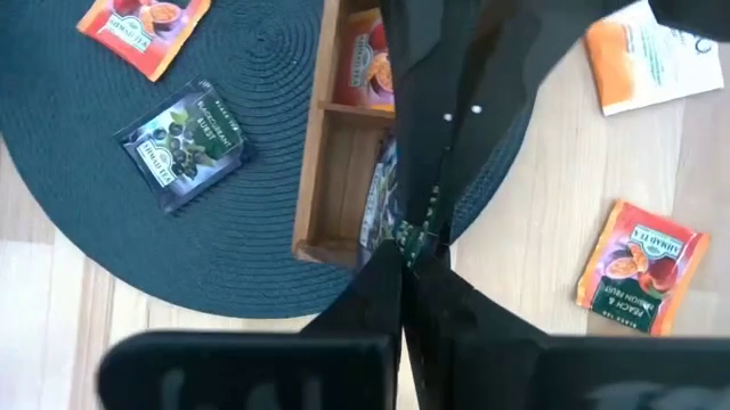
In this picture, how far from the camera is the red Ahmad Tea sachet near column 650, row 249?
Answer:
It's roughly 24 centimetres from the lens.
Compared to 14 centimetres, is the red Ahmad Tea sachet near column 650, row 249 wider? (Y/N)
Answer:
N
